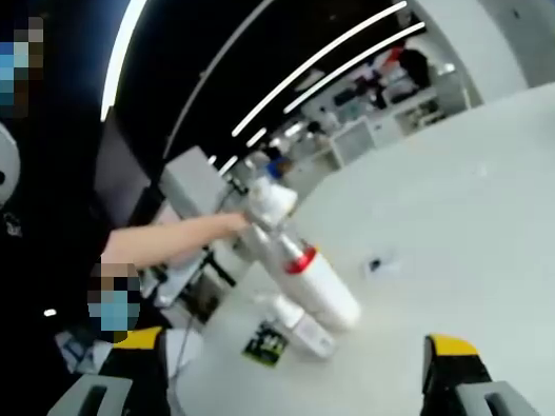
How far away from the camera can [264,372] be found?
277 millimetres

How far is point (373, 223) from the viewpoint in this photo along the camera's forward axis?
0.452m

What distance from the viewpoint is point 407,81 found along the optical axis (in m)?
3.108

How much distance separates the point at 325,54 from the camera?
382.6cm

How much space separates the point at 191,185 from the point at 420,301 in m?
4.613

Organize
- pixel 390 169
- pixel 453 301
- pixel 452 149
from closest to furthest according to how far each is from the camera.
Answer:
pixel 453 301 < pixel 452 149 < pixel 390 169

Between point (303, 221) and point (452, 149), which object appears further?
point (303, 221)

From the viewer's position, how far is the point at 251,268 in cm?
75.5

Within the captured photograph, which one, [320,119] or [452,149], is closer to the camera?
[452,149]

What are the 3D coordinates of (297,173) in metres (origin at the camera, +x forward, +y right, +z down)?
(2.817, 0.250, -0.443)

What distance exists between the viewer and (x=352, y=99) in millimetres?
3962

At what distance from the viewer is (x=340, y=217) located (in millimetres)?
607

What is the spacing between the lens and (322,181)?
116.2cm

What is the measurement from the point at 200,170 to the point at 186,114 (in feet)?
4.502

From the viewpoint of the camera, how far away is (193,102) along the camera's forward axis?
322.0cm

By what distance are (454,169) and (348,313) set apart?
41.0 centimetres

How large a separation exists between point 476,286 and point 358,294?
0.178 metres

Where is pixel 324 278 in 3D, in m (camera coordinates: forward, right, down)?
(0.241, 0.053, 0.080)

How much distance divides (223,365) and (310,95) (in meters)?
4.911

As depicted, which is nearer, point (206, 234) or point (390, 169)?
point (206, 234)

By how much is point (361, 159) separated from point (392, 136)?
4.345ft

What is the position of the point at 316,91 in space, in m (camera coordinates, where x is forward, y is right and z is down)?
(4.275, 0.772, -2.525)

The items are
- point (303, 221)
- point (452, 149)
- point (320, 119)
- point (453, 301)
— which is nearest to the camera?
point (453, 301)
